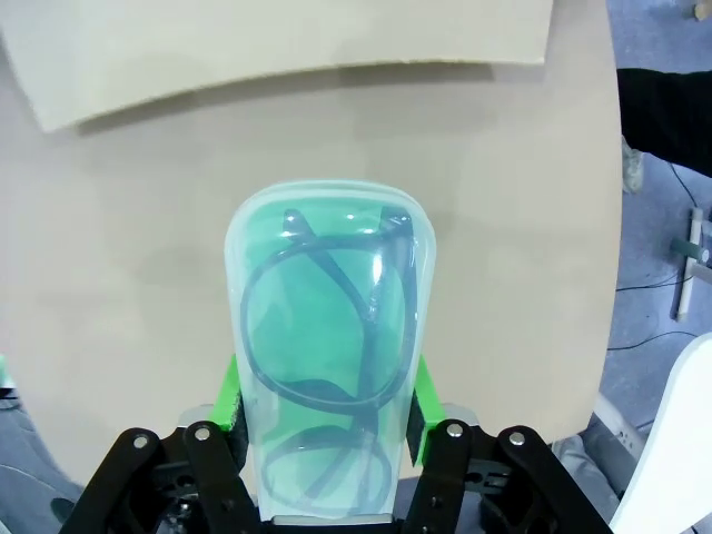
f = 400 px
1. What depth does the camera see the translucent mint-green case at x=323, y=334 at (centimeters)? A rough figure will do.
11 cm.
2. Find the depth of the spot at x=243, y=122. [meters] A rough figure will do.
0.25 m.
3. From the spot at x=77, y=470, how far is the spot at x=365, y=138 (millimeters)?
464 mm.
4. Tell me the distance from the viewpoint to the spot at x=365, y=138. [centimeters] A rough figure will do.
26 cm.
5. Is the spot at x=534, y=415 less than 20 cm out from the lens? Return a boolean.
False
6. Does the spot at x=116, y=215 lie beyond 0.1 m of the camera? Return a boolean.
True
